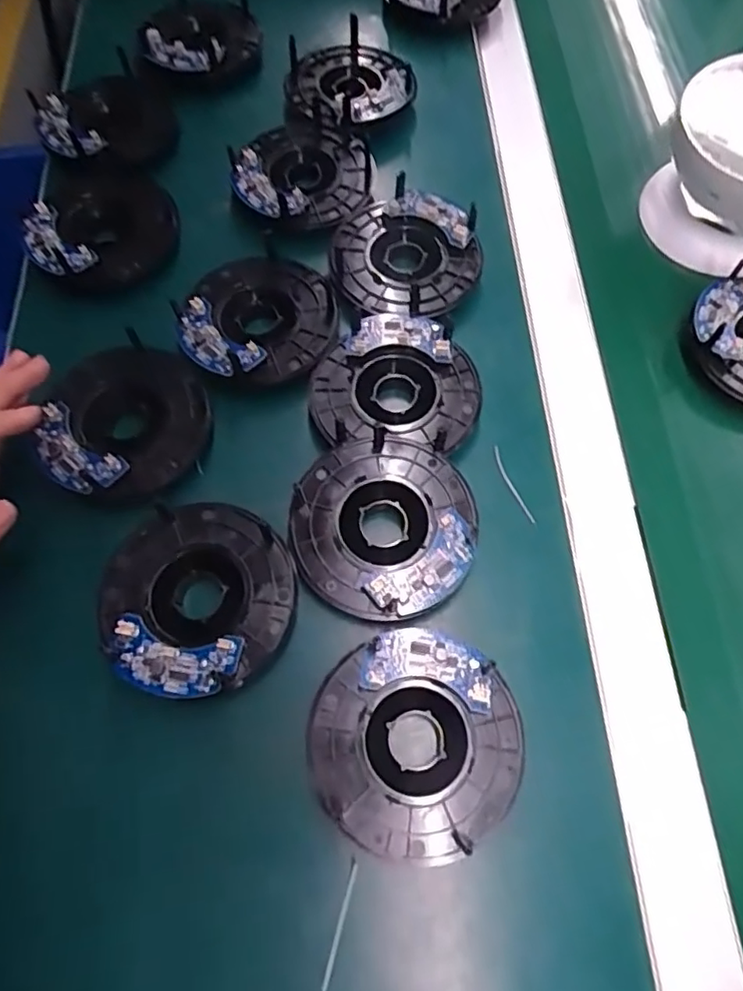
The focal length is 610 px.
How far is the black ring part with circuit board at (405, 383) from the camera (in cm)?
37.6
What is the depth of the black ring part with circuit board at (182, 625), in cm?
32.9
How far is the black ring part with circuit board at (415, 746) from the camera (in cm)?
29.9
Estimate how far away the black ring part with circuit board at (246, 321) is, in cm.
39.5
